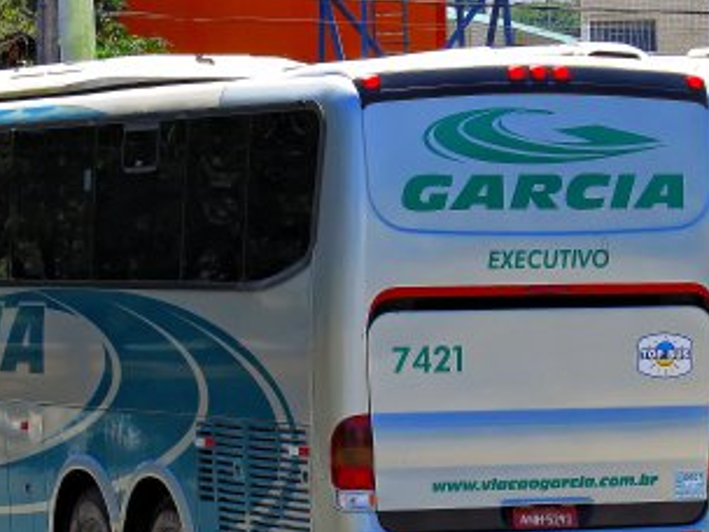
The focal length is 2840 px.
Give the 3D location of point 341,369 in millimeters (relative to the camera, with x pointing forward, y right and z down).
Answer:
(13739, -62, 502)

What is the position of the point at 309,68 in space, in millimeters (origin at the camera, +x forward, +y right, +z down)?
(14686, -235, -1018)

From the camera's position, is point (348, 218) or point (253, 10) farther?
point (253, 10)

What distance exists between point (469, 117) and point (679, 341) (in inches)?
62.5

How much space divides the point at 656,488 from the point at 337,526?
170 cm

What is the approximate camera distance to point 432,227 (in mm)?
13883

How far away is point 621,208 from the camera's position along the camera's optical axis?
14328 millimetres

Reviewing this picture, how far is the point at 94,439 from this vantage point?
1629 centimetres

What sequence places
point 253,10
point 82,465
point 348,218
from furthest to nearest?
point 253,10
point 82,465
point 348,218

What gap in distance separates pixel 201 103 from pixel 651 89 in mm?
2491

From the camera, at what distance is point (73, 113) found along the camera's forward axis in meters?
16.8

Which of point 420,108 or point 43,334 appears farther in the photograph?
point 43,334

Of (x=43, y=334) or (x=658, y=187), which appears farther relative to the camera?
(x=43, y=334)

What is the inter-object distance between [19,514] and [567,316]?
4.63 metres

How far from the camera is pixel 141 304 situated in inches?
621

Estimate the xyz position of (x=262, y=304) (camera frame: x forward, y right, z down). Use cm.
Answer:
(1446, -47, 20)

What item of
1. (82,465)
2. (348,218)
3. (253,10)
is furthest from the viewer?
(253,10)

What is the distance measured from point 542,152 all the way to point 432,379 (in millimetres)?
1283

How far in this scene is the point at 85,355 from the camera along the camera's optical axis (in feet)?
53.9

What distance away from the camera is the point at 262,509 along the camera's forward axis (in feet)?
47.2

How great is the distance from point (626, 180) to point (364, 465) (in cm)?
202

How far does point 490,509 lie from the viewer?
1394 cm

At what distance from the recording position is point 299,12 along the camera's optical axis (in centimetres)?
5704
